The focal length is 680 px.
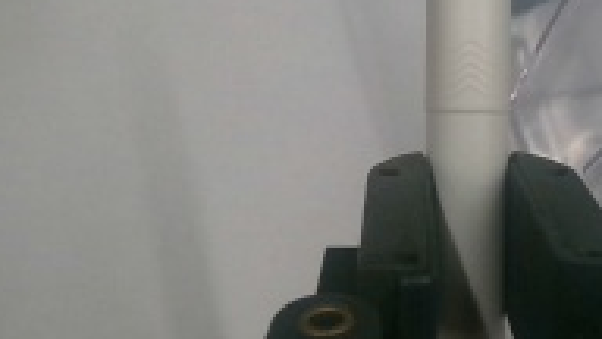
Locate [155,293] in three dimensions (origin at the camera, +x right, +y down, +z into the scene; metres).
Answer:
(-0.043, 0.038, 0.215)

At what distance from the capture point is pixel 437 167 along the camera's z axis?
0.282 feet

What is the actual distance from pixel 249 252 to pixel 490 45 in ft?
0.49

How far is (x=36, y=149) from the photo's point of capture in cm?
23.3

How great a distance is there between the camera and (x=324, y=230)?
8.70 inches

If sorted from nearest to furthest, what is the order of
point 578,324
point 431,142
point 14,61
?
point 578,324 → point 431,142 → point 14,61

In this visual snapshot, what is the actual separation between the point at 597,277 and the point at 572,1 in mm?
127

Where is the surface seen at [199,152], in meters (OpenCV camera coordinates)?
(-0.033, -0.006, 0.232)

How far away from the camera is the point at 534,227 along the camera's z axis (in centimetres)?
7.3

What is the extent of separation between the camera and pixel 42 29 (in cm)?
24.9

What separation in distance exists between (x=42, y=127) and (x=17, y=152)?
0.036 ft

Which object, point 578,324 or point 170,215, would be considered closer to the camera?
point 578,324

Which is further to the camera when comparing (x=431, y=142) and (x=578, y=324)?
(x=431, y=142)

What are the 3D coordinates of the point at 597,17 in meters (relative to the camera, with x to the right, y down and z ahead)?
(0.072, -0.037, 0.158)

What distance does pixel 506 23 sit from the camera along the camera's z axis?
8.3 centimetres

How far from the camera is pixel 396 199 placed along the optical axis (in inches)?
3.23

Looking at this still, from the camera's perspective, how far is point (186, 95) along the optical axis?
24.0 centimetres

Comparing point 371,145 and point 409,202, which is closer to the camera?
point 409,202

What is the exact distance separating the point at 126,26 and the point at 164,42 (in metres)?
0.01

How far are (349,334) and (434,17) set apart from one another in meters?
0.04

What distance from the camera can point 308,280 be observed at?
0.705 ft

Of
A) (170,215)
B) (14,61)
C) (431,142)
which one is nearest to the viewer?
(431,142)

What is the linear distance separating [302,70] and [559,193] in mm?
171
